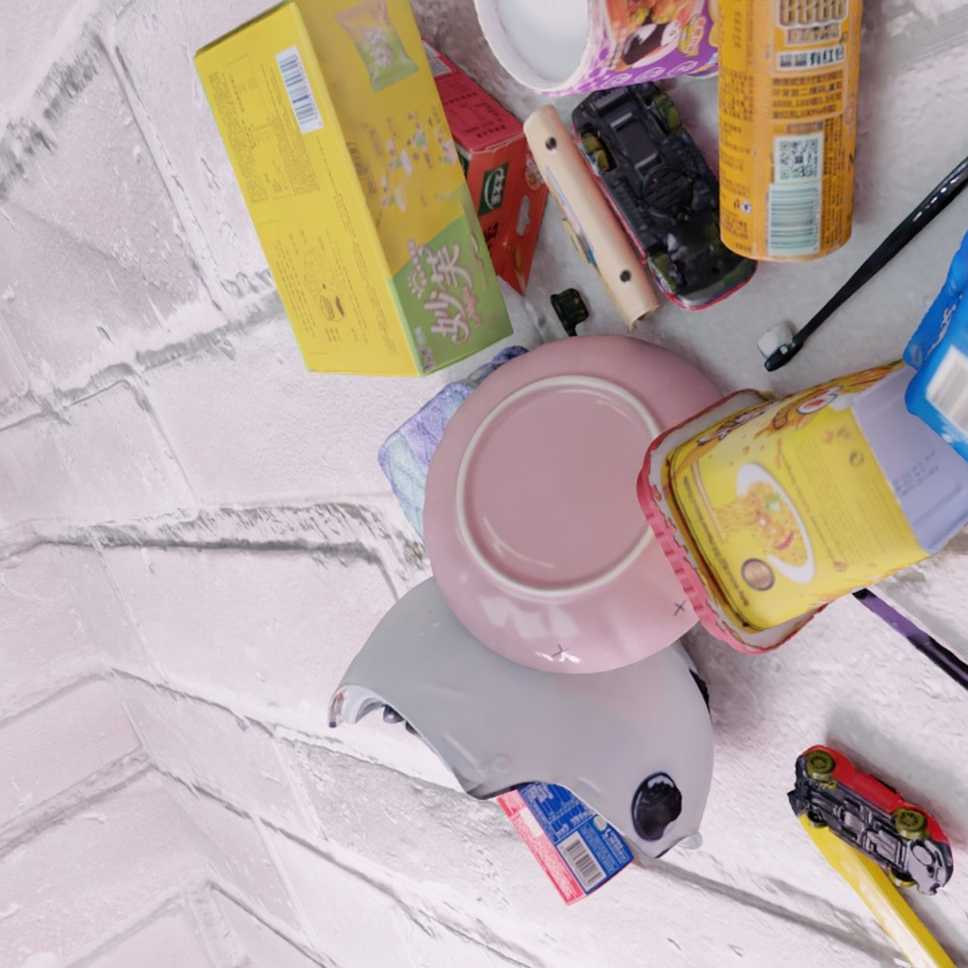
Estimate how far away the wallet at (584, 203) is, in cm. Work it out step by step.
Edge pixels: (533, 111), (645, 318)
Real size ≈ 12.5 cm
Size in pixels = √((645 - 533)² + (318 - 111)²) = 235 px
Focal length ≈ 1230 px
Distance from the camera = focal length · real size / size in pixels = 1230 · 12.5 / 235 = 65.4 cm
